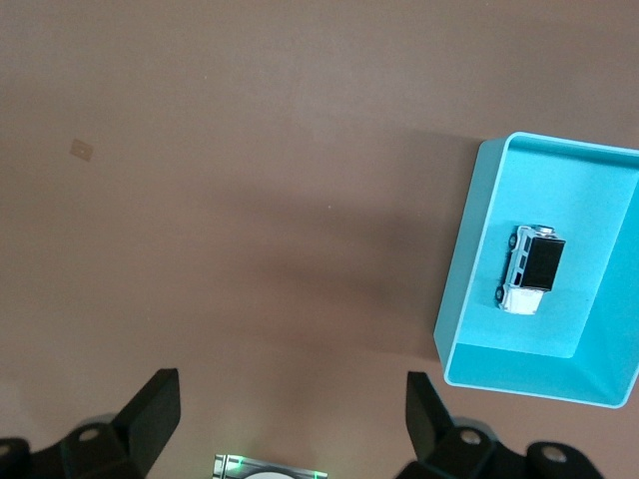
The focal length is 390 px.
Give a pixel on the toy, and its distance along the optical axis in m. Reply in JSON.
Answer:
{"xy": [529, 270], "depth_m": 0.502}

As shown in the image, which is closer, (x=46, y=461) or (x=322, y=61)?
(x=46, y=461)

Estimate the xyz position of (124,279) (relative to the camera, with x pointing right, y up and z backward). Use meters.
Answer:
(-0.300, -0.059, -0.584)

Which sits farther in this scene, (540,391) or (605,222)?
(605,222)

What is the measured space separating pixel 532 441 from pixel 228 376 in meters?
0.51

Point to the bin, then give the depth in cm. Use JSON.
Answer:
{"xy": [460, 289], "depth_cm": 49.5}

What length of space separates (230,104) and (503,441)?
67.9cm

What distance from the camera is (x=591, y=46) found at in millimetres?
483

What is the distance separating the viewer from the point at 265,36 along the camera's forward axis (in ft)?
1.62

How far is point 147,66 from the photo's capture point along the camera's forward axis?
0.51m

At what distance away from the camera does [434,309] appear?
0.58 metres

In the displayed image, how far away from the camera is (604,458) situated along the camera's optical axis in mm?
638

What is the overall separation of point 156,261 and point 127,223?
70 mm

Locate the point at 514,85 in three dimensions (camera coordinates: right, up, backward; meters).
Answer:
(0.250, 0.203, -0.498)

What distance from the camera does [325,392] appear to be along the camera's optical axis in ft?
2.04

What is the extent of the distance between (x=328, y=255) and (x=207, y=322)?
0.22 metres

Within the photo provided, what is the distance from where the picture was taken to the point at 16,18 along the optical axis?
0.50m

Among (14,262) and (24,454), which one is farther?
(14,262)

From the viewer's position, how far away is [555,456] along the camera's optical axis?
3.69 inches
